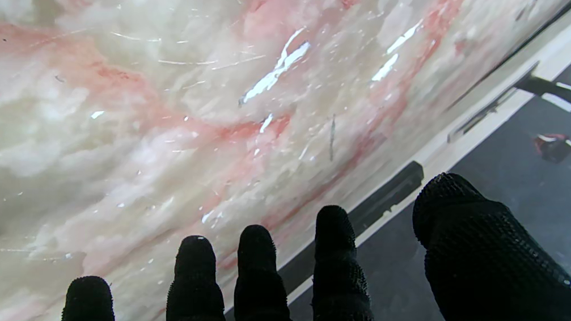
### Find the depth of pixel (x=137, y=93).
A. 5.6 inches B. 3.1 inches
A

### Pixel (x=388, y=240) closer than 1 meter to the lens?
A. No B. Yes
B

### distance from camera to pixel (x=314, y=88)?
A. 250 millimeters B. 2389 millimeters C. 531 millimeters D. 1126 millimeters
A

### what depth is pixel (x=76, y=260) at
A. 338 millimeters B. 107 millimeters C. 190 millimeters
C

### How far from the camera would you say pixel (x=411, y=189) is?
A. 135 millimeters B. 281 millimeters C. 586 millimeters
C

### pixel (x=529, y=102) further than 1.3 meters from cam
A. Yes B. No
B

